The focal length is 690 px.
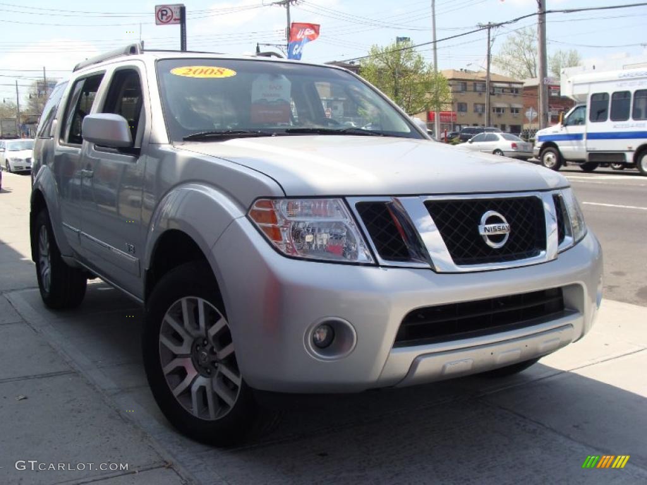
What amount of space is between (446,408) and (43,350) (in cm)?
272

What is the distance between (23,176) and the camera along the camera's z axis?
27.4 metres

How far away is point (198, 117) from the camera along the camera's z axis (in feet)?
12.4

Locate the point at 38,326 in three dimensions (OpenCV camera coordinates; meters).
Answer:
(-2.16, 0.64, 5.25)

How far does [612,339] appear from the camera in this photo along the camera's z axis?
4926mm

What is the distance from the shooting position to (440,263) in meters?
2.69

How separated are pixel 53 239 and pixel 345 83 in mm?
2607

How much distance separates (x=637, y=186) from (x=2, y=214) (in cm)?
1405

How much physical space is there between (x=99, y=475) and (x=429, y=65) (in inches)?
1989

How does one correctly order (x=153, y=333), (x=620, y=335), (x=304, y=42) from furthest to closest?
(x=304, y=42)
(x=620, y=335)
(x=153, y=333)

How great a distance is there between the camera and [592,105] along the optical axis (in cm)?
2231

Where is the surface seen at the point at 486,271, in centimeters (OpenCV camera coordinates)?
(65, 12, 278)

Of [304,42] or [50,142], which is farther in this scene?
[304,42]

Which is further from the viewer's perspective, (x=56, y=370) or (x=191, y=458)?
(x=56, y=370)

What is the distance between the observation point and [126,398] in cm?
378

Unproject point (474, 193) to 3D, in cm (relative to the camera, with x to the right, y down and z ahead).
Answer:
(63, -20, 289)

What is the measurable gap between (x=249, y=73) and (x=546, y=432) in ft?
8.60

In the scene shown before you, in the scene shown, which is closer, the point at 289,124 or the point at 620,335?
the point at 289,124

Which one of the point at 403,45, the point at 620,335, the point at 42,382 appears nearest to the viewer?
the point at 42,382

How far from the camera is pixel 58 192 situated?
16.6ft

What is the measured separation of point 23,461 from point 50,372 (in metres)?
1.22

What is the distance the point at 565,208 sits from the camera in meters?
3.29

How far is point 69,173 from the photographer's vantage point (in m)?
4.80
